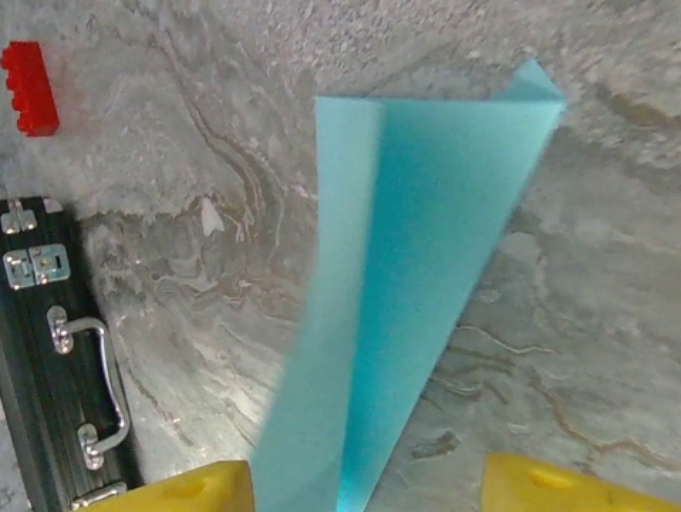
[INFO] proximity winner point 259,83 vs the black rectangular latched case: point 259,83
[INFO] small red brick pixel: 29,90
[INFO] camera range to point 70,435 (centimeters): 42.5
